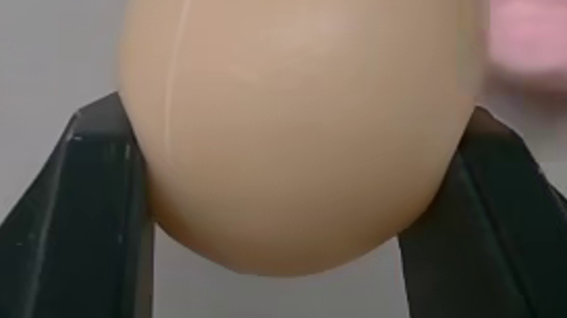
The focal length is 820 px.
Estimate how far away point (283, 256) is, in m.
0.079
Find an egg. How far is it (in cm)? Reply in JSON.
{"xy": [304, 36], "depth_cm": 7.4}
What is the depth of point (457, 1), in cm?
7.9
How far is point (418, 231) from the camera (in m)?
0.085
